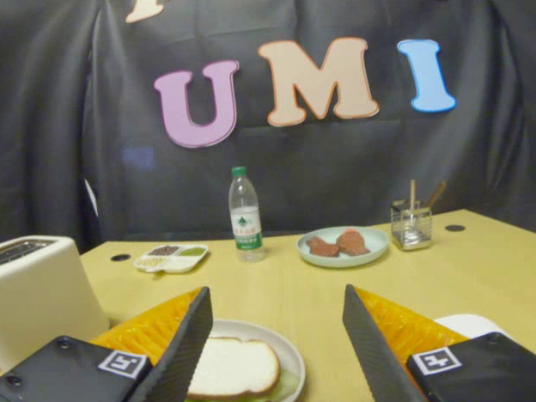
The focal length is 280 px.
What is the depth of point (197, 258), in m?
0.604
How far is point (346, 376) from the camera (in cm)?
22.9
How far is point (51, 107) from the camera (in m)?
0.680
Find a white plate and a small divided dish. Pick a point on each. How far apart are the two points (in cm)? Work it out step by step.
White plate: at (374, 235), depth ≈ 64.0 cm
Small divided dish: at (175, 257), depth ≈ 61.9 cm
Offset across the image ≈ 47.8 cm
Depth offset = 64.0 - 61.9 = 2.1 cm
Straight-line distance = √(offset across the image² + depth offset²) = √(47.8² + 2.1²) = 47.8 cm
